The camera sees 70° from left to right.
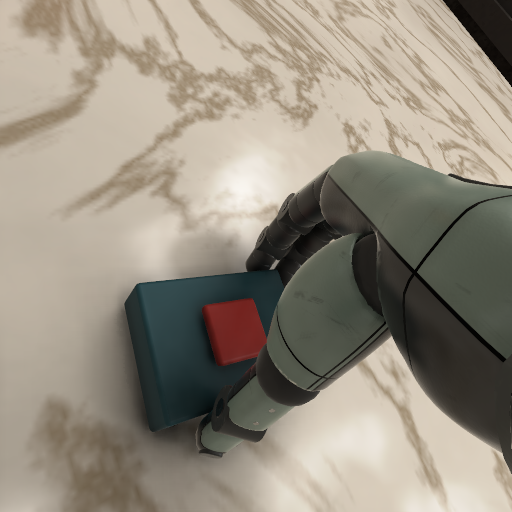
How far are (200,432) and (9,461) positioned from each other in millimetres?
67

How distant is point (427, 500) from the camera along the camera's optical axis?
0.692ft

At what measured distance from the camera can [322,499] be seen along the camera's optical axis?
17.9cm

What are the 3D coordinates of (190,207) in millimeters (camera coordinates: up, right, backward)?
(30, -40, -223)

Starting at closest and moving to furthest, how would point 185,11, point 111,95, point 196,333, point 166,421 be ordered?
point 166,421, point 196,333, point 111,95, point 185,11

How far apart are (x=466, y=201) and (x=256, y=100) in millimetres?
281

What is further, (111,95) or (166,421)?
(111,95)

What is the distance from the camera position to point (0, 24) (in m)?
0.214

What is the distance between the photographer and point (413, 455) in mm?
221

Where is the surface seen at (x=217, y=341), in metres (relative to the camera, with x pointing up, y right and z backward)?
(-0.037, -0.017, -0.157)

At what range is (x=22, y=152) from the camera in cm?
18.4

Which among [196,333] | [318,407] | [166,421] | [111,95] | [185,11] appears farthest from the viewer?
[185,11]

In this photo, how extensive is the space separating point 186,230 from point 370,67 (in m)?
0.435

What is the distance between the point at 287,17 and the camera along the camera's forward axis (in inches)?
17.31

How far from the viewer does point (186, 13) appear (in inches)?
12.83

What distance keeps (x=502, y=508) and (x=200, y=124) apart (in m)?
0.332

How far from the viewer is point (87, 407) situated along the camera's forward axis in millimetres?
147

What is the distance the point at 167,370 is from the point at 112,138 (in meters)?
0.146

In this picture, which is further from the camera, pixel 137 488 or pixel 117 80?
pixel 117 80

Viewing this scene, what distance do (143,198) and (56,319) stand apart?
0.083 metres

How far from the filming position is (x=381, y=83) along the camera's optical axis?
0.500 metres

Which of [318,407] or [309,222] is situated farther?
[318,407]

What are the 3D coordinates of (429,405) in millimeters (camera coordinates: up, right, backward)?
(-103, 119, -249)
